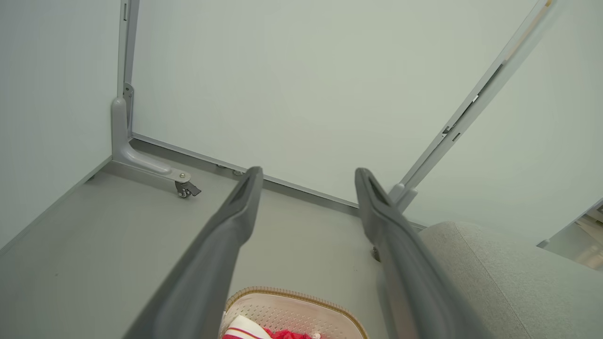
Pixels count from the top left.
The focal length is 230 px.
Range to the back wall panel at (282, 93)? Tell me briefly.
68.4 cm, roughly.
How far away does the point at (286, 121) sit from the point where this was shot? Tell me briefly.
About 73.3 cm.
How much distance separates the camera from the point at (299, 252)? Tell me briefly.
73.1 cm from the camera.
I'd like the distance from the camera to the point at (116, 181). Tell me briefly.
Looks like 66.4 cm.
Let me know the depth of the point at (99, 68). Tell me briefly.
I'd say 45.7 cm.
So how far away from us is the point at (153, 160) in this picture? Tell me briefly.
66.0 cm from the camera.
